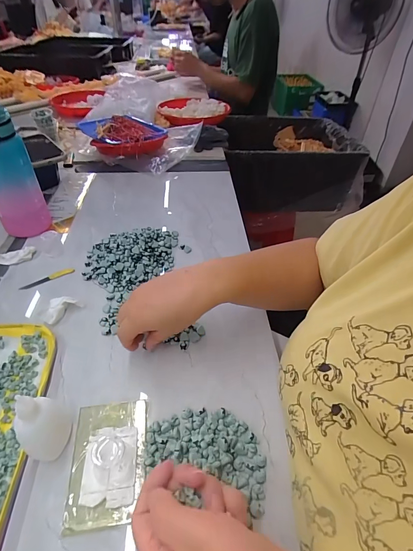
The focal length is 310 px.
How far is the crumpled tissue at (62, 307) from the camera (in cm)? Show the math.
Edge pixels: (44, 322), (77, 300)
Real size ≈ 5.5 cm
Size in pixels = √((77 − 44)² + (322 − 300)²) = 40 px
Depth = focal length × real size ÷ size in pixels = 310 × 5.5 ÷ 40 = 42.6 cm
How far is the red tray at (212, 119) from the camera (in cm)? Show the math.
Edge pixels: (157, 111), (230, 109)
Real size ≈ 25.1 cm
Size in pixels = √((230 − 157)² + (111 − 109)²) = 73 px
Depth = focal length × real size ÷ size in pixels = 310 × 25.1 ÷ 73 = 106.6 cm
